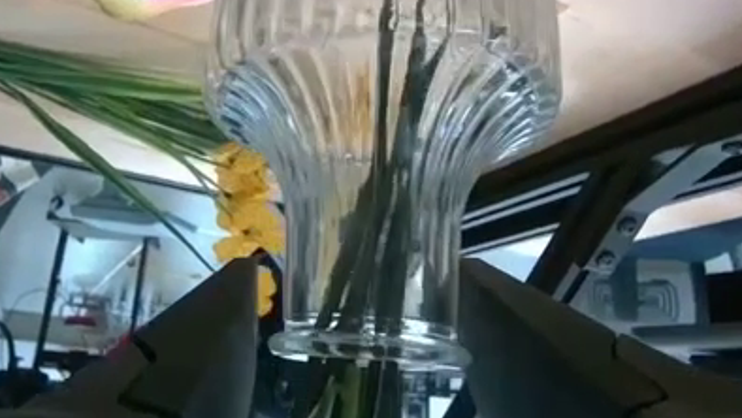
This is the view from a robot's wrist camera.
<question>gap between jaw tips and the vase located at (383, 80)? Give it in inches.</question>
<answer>1.5</answer>
